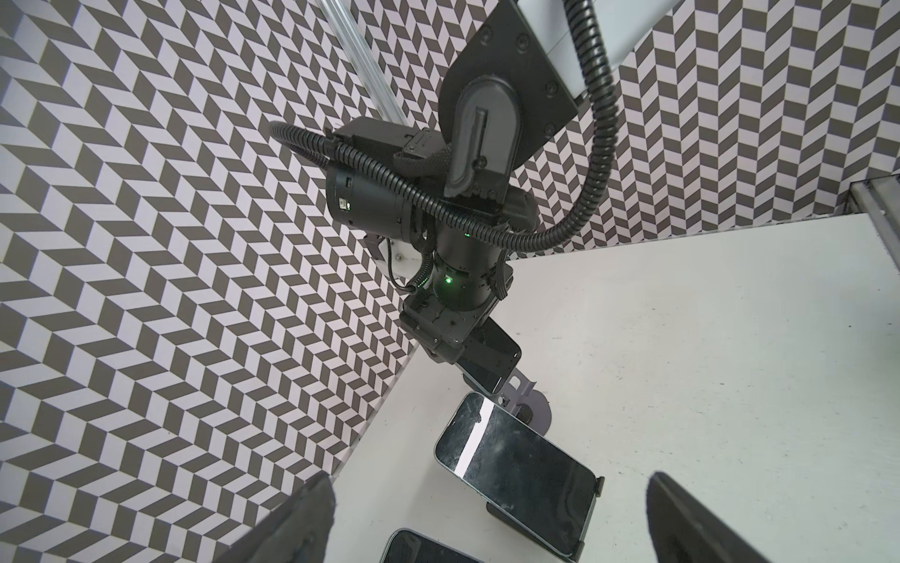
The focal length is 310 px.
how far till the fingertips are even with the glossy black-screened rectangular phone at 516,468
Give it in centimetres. 13.7 cm in the pointing direction.
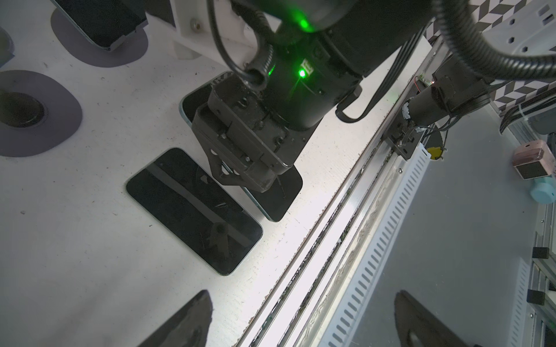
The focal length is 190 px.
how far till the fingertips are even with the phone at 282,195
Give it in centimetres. 18.2 cm in the pointing direction.
